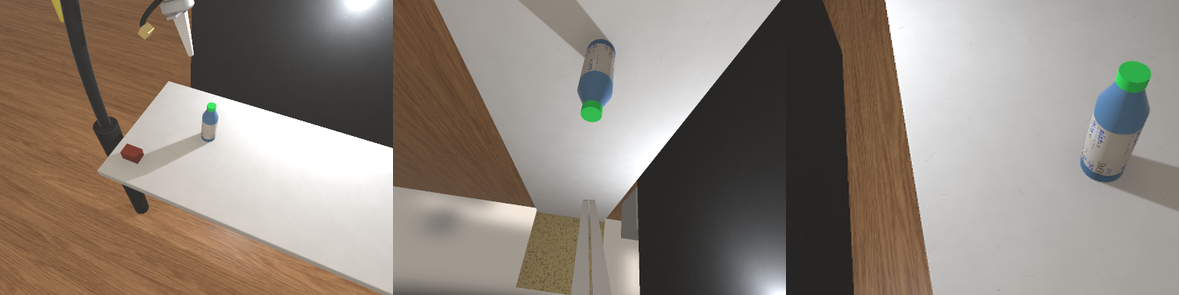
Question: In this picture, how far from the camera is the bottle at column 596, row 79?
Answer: About 10.3in.

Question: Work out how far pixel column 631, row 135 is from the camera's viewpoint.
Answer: Somewhere near 20.9in.

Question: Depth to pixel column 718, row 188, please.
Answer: The depth is 27.3in.

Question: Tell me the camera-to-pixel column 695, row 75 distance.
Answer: Roughly 14.1in.

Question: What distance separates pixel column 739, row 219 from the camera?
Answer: The depth is 22.9in.

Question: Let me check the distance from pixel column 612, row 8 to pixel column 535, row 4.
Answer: About 4.8in, straight-line.

